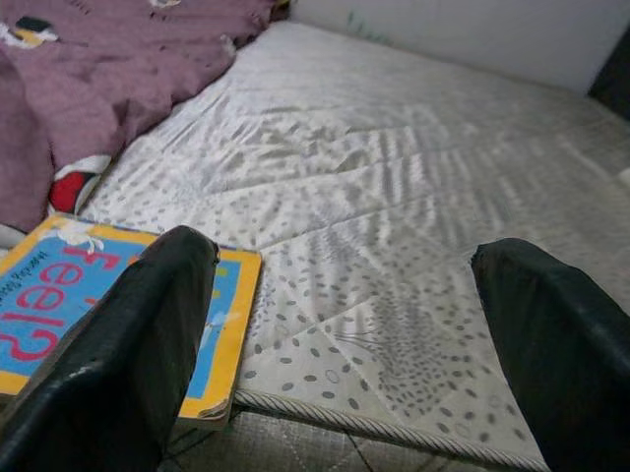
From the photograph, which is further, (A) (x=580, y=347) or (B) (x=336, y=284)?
(B) (x=336, y=284)

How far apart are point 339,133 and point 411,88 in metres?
0.426

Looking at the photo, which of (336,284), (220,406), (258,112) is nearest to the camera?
(220,406)

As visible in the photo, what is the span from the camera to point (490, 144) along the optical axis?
0.787m

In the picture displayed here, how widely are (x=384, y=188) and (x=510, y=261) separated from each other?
46.3 cm

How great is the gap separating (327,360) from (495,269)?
0.229 m

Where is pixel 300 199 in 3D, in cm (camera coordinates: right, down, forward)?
(-1.6, -4.0, 47.4)

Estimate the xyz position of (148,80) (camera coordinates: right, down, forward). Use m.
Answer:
(-0.250, -0.231, 0.607)

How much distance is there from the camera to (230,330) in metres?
0.293

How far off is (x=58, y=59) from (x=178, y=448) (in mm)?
599

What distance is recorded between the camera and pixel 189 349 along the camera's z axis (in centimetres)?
8.3

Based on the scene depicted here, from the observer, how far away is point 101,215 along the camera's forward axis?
0.382 meters

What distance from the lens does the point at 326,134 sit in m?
0.644

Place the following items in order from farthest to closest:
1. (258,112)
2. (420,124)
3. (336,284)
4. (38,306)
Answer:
(420,124), (258,112), (336,284), (38,306)

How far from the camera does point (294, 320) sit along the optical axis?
32.7 centimetres

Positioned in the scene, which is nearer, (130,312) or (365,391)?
(130,312)

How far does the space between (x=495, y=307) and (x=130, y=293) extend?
7.8cm

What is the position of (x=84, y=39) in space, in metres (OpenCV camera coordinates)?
(-0.395, -0.333, 0.693)

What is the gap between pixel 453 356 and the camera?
0.331 metres

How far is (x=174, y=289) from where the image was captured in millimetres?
73

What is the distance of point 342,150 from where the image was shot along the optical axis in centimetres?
60.5

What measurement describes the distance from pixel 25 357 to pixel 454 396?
290 mm

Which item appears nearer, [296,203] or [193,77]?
[296,203]
